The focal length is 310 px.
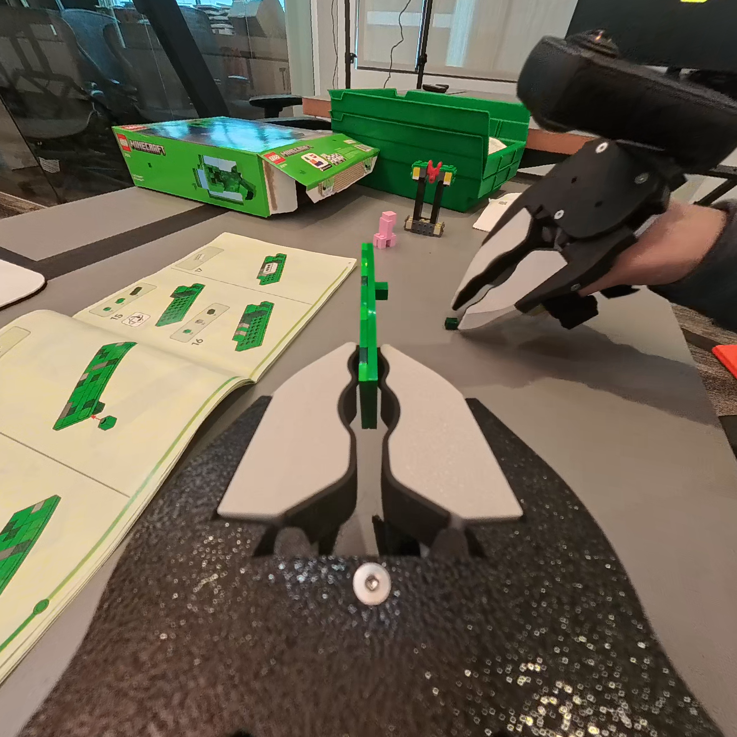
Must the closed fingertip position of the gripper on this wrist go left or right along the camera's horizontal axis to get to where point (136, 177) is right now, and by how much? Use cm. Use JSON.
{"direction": "left", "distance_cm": 37.1}

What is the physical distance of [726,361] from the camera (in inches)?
50.94

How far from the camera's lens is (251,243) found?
0.372 m

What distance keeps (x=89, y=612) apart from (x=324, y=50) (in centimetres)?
463.4

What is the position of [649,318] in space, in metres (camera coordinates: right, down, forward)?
(0.285, -0.051, 0.314)

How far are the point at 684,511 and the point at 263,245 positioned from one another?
0.427 metres

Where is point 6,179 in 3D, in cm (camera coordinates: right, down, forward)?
(-278.0, -145.3, 237.6)

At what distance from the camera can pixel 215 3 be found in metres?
3.052

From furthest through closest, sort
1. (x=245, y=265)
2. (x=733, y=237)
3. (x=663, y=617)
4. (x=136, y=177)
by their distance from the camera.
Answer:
(x=136, y=177)
(x=245, y=265)
(x=733, y=237)
(x=663, y=617)

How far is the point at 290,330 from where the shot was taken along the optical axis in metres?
0.261

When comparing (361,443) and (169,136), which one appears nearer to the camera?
(361,443)

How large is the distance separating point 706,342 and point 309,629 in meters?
2.128

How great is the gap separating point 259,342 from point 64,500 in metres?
0.142

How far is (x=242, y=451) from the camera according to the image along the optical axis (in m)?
0.077

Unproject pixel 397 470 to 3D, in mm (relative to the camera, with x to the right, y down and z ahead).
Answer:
(7, 24, 73)

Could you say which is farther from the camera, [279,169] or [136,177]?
[136,177]

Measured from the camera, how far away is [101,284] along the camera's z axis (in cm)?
29.6

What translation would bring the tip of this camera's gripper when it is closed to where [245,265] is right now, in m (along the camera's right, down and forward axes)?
(-0.134, -0.103, 0.192)

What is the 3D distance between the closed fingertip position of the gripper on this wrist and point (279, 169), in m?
0.350

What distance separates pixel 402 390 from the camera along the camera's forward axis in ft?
0.325

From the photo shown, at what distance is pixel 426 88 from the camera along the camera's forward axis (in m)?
1.250

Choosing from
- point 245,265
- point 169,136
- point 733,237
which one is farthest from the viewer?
point 169,136

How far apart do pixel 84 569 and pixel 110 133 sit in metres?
3.516

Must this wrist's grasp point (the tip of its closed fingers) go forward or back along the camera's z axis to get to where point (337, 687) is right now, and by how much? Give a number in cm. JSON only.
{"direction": "back", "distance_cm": 10.4}

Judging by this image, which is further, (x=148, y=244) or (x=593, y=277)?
(x=148, y=244)

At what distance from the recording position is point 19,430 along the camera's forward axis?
17.6 centimetres

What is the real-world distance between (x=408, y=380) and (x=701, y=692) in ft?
0.561
